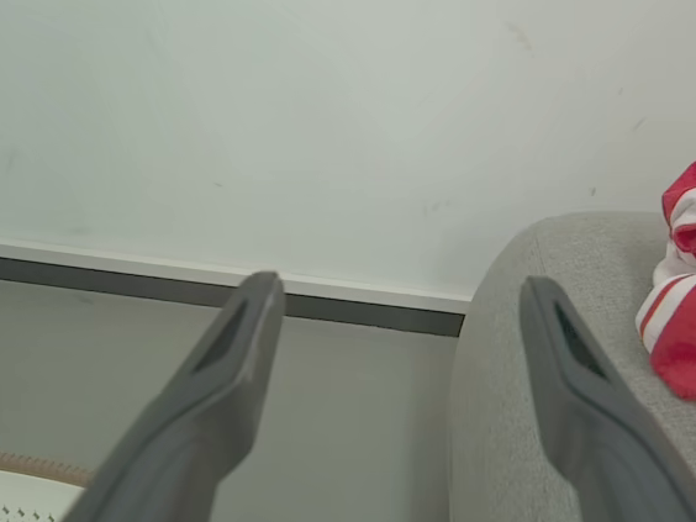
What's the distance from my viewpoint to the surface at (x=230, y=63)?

72.8 cm.

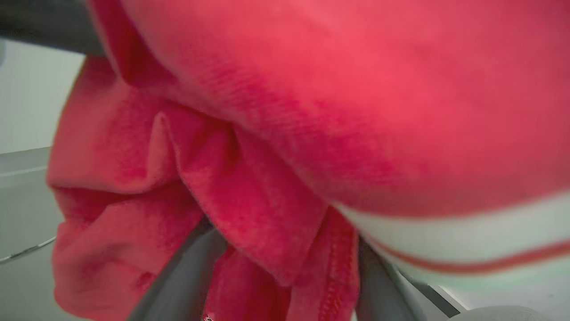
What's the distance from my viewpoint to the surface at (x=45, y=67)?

45.3 cm.

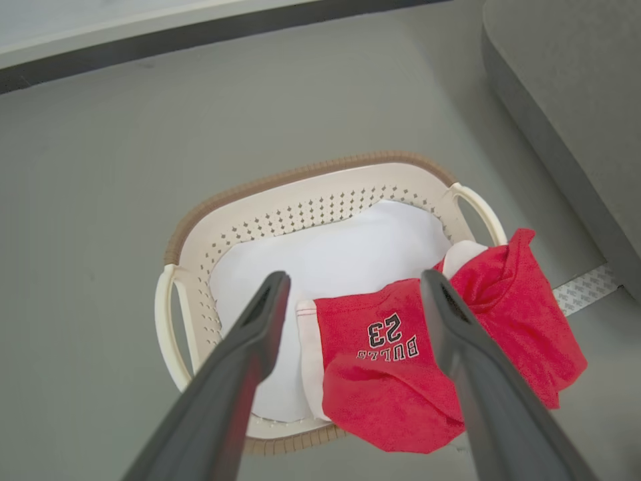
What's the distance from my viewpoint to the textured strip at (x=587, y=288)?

44.0 cm.

